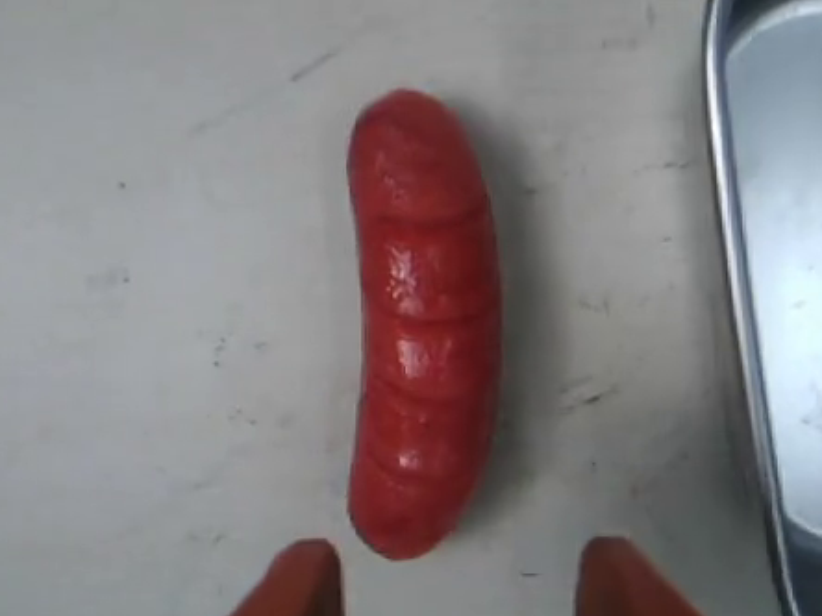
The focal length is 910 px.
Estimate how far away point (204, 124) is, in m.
0.197
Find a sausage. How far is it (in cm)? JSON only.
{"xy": [417, 184], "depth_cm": 17.1}
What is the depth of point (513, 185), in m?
0.198
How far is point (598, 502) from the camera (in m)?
0.204
